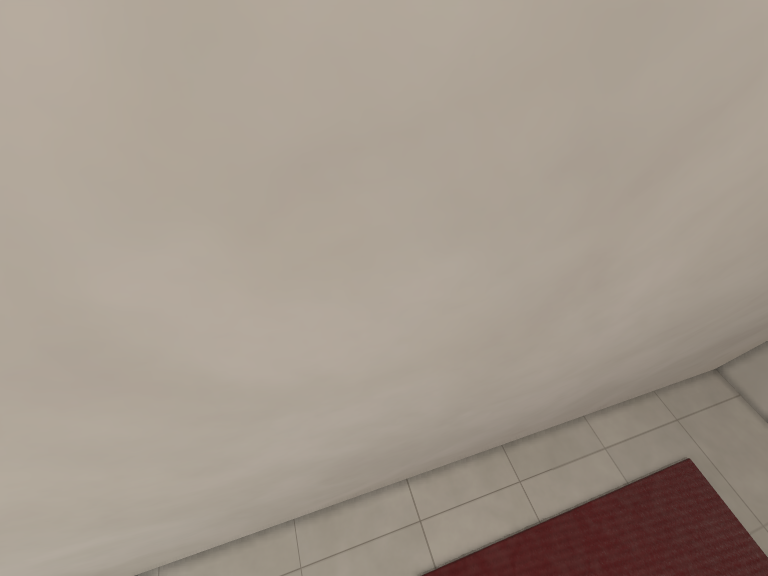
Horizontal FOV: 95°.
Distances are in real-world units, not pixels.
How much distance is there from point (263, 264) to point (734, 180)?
0.528 metres

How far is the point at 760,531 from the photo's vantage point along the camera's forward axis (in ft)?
4.657

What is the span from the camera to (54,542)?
639 millimetres

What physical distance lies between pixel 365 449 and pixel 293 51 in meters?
0.830

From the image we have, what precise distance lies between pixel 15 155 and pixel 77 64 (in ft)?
0.194

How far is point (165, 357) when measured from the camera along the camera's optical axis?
1.070ft

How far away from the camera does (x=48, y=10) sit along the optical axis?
0.449 feet

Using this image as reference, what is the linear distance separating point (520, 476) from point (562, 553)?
0.273 m

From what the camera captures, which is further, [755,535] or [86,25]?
[755,535]

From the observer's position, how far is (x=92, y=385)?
324mm

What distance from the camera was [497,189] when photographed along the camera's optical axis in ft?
0.962

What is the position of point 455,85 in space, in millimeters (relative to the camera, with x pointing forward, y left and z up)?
(212, -43, 123)

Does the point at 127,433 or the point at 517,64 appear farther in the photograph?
the point at 127,433

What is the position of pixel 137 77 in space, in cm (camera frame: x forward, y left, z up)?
(16.1, 11.4, 9.7)

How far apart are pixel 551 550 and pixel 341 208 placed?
5.269 feet

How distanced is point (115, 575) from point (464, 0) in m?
1.594

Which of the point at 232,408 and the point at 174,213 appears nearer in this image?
the point at 174,213

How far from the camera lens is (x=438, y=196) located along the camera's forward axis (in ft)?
0.912

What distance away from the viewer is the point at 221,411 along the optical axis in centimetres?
44.6

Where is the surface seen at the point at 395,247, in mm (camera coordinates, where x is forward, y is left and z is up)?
(309, -10, 36)

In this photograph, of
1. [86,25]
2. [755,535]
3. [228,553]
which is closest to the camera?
[86,25]

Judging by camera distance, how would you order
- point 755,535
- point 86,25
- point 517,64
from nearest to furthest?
point 86,25
point 517,64
point 755,535

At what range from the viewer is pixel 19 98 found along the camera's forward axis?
0.154 m
